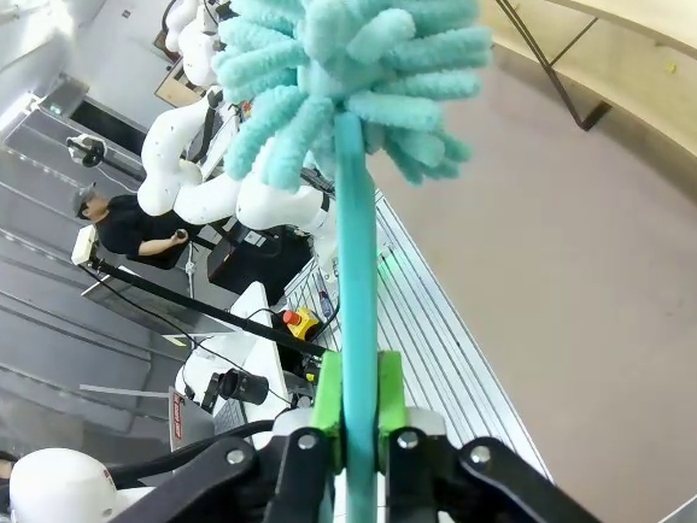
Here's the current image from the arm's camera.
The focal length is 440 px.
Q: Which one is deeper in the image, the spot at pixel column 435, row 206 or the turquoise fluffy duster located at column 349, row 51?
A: spot at pixel column 435, row 206
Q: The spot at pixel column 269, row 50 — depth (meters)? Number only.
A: 0.110
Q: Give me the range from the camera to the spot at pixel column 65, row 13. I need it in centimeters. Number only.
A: 352.5
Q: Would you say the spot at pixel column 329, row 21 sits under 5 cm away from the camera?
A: No
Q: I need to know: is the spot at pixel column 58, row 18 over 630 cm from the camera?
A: No
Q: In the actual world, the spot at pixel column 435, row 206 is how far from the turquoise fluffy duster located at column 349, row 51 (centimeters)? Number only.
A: 81.5
